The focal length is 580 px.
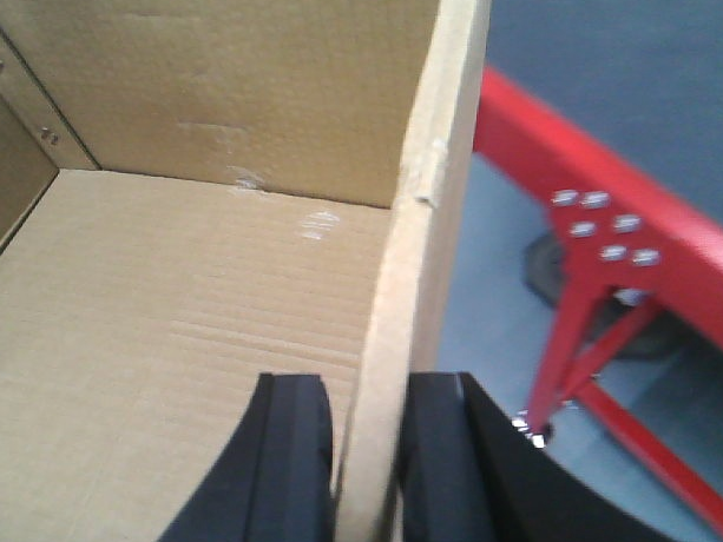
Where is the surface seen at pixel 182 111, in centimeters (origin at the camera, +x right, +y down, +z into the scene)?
(-10.3, -9.2, 33.3)

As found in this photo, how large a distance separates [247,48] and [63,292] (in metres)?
0.186

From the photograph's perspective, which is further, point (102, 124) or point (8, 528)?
point (102, 124)

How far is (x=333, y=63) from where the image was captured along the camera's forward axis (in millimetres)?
277

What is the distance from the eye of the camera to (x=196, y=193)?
0.384 m

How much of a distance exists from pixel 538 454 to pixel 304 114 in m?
0.261

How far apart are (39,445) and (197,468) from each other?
0.288 ft

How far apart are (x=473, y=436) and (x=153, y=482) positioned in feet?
0.783

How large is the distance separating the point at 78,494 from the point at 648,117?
0.594m

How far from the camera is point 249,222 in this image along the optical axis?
1.199 feet

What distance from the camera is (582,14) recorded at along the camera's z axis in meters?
0.697

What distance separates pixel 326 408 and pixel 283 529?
29 mm

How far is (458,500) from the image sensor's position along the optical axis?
0.254 feet

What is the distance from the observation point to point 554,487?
0.073 meters

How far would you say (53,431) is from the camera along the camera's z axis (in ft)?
0.994

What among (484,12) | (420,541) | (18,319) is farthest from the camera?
(18,319)

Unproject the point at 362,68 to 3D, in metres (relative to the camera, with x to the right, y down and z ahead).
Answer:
(0.001, -0.096, 0.273)

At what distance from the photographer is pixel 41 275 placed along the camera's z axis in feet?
1.178

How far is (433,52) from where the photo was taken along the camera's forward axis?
0.452 feet

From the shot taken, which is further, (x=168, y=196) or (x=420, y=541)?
(x=168, y=196)

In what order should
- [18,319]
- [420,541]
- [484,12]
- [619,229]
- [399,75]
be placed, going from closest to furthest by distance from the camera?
1. [420,541]
2. [484,12]
3. [399,75]
4. [18,319]
5. [619,229]

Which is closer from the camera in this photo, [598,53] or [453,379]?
[453,379]

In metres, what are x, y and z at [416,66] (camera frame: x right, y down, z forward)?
(0.025, -0.092, 0.260)
